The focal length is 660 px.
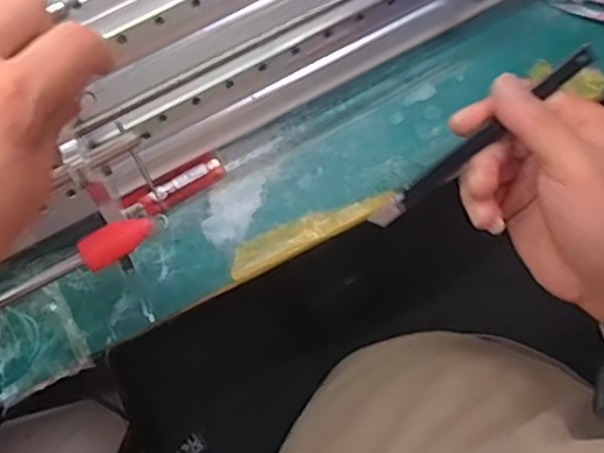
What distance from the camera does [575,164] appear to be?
34.7cm

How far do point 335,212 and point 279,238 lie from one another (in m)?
0.045

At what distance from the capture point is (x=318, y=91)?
0.503 metres

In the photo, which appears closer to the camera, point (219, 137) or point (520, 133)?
point (520, 133)

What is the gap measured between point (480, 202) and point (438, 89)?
0.541 feet

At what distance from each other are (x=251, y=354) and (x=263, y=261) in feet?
0.560

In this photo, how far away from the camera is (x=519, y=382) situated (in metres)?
0.486

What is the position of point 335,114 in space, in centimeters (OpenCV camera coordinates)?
(2.5, -8.5, 50.1)

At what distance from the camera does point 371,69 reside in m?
0.511

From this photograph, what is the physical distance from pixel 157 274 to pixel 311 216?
120mm

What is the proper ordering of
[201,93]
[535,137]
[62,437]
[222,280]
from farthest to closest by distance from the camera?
[62,437] → [222,280] → [201,93] → [535,137]

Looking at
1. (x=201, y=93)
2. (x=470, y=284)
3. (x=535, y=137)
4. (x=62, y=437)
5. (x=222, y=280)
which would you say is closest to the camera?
(x=535, y=137)

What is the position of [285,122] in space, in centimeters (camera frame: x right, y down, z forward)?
(-1.3, -7.9, 49.9)

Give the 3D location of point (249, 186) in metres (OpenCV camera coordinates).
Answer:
(-0.040, -0.030, 0.492)

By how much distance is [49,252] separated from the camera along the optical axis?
0.472 meters

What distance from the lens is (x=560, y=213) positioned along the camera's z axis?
35.5cm

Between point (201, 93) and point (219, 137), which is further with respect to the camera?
point (219, 137)

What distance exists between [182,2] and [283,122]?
0.137m

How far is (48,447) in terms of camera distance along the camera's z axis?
3.701 ft

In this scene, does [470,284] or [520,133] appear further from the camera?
[470,284]

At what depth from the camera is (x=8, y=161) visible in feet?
0.790

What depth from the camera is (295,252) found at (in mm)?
487

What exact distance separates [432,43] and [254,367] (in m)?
0.324
